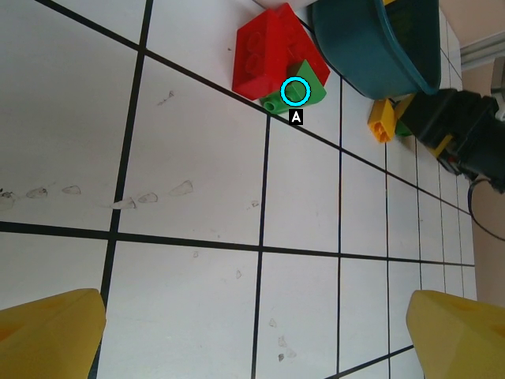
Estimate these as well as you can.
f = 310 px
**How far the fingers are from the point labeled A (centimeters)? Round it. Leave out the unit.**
15

